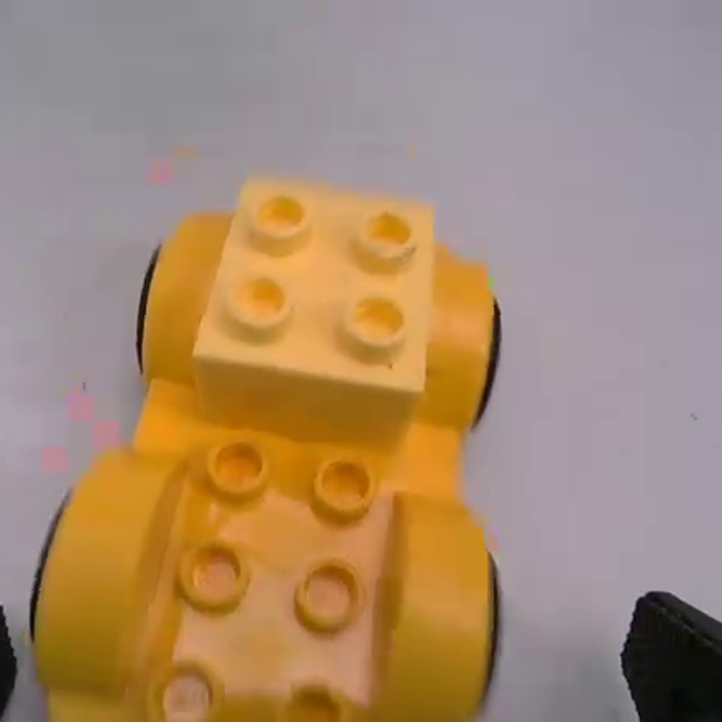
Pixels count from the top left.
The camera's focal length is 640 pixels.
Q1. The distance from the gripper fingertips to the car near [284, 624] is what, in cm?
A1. 1.2 cm

